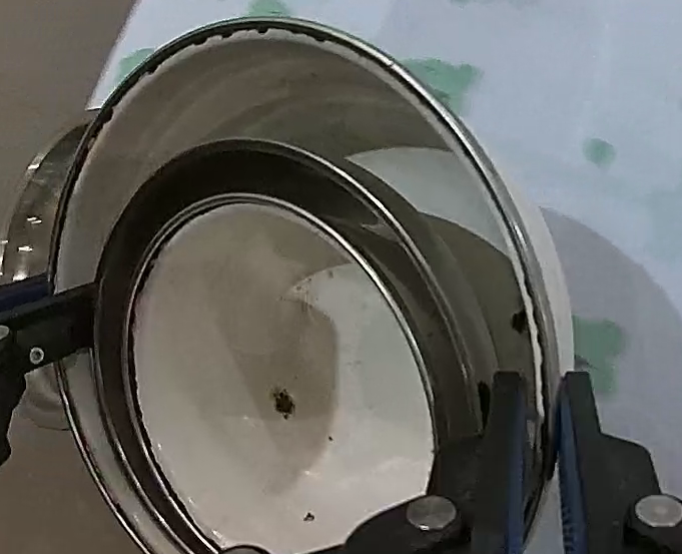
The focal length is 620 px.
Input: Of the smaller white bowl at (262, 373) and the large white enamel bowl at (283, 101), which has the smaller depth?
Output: The large white enamel bowl
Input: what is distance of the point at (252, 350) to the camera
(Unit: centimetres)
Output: 18.9 centimetres
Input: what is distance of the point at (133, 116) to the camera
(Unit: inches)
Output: 6.8 inches
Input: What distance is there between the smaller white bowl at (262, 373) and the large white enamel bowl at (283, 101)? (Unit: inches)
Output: 3.2 inches
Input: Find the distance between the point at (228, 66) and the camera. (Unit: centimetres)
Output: 16.0 centimetres
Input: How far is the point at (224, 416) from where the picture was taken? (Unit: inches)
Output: 7.4 inches
